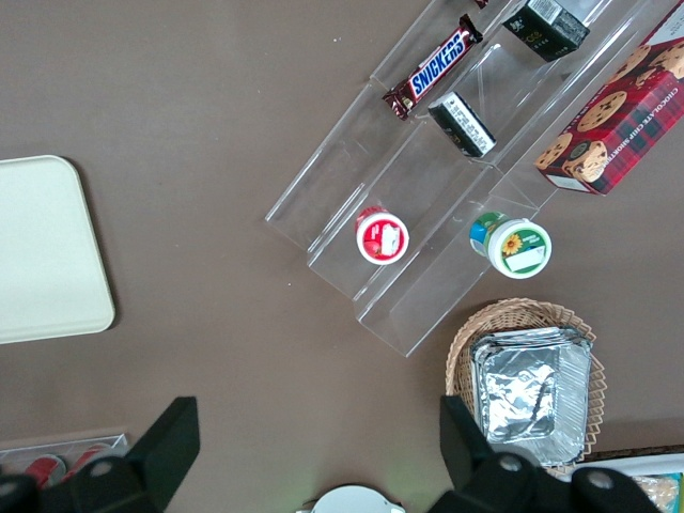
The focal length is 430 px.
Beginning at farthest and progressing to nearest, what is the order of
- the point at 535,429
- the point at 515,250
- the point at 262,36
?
the point at 535,429 → the point at 262,36 → the point at 515,250

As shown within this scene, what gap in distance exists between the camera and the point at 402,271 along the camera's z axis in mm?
571

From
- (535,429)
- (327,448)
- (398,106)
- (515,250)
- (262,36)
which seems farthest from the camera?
(327,448)

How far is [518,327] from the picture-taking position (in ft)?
2.06

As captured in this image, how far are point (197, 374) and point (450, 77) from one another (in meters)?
0.56

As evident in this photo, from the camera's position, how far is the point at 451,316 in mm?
651

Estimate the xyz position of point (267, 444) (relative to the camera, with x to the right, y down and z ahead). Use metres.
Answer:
(-0.131, 0.309, 0.688)

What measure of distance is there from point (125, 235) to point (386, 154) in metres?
0.38

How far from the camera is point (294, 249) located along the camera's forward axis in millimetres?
612

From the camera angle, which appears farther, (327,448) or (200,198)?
(327,448)

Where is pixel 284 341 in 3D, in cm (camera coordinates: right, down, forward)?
(-9.7, 13.4, 64.5)

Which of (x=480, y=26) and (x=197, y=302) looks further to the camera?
(x=197, y=302)

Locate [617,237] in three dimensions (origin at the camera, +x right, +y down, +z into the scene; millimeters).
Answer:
(392, -23, 623)

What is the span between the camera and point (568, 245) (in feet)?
2.04

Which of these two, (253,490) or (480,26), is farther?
(253,490)

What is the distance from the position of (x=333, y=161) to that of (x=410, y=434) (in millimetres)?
454

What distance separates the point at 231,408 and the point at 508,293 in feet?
1.52

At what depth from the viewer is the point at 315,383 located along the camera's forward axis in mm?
664

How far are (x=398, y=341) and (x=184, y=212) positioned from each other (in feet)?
1.13

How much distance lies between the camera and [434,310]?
550 millimetres

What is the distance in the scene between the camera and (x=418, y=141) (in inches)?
22.74

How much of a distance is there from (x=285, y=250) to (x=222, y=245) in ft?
0.29

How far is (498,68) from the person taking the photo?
0.56 metres
